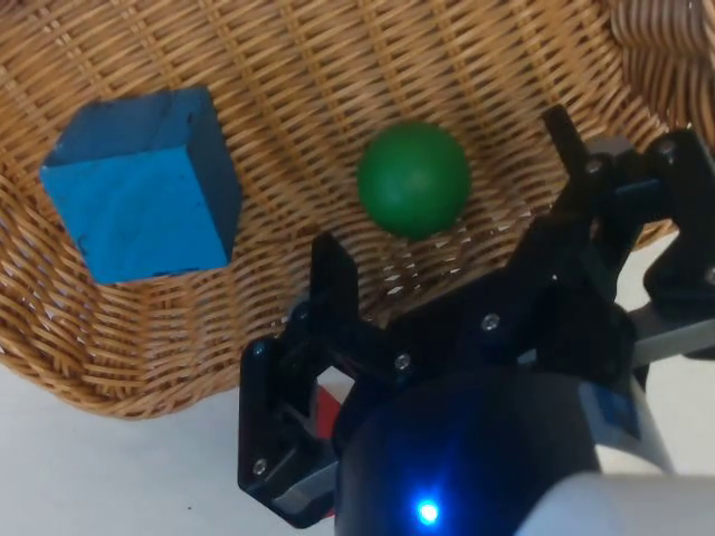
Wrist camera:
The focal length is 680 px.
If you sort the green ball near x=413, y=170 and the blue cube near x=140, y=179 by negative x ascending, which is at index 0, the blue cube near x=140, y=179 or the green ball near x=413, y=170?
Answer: the green ball
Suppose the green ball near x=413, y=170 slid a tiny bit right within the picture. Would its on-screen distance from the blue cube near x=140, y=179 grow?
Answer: yes
